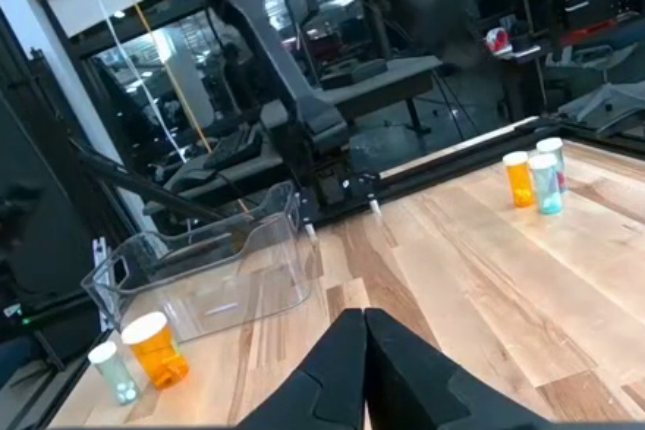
Operator: Planning a pinch grasp: is the orange bottle at (x=148, y=333) narrower than the 0.02 metres finger gap?
Robot: No
Operator: What depth does the camera see the white cap at (x=516, y=157) at in m?
Robot: Approx. 0.581 metres
Operator: Depth estimate for the orange bottle at (x=148, y=333), please. In m, please.
Robot: Approx. 0.451 metres
Operator: wondering how long the orange bottle at (x=148, y=333) is
In m, please.
Robot: Approx. 0.075 metres
